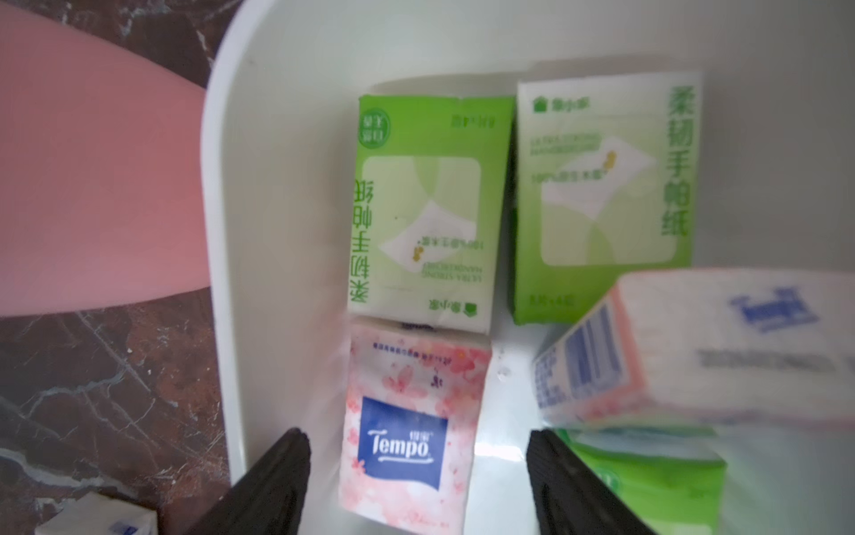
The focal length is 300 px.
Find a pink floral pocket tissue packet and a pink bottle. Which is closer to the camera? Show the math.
Pink floral pocket tissue packet: at (417, 374), depth ≈ 10.8 cm
Pink bottle: at (102, 224), depth ≈ 7.5 cm
Comparison: 7.5 < 10.8
Answer: pink bottle
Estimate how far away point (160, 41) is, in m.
0.141
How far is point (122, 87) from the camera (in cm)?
8.0
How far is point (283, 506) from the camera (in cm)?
8.1
